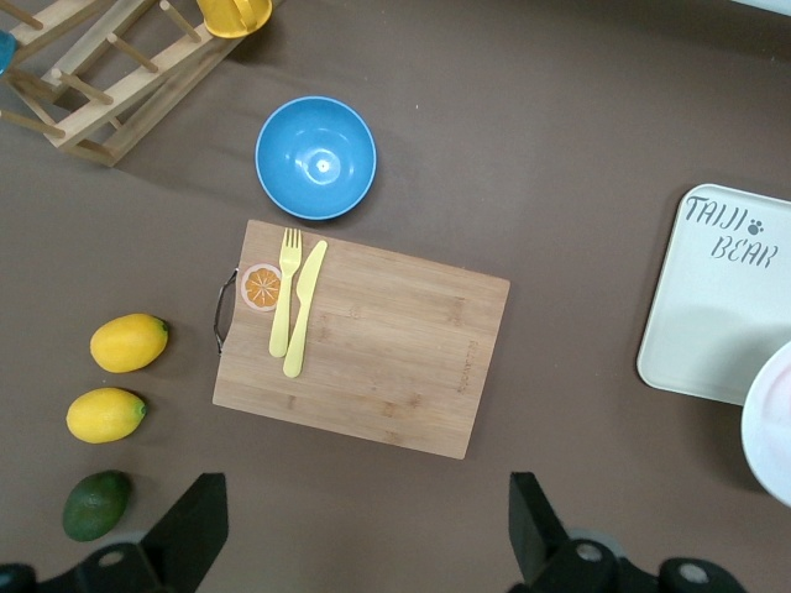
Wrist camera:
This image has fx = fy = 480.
- If the camera were level and pointing due north, would the plate at [768, 407] be toward the west or east?
- east
- If the photo were rotated a quarter turn clockwise, would the plate at [768, 407] end up nearer the bottom or top?
- bottom
- If this photo were printed as a transparency, would the orange at [262, 277] appear on the right or left when viewed face-up?
- left
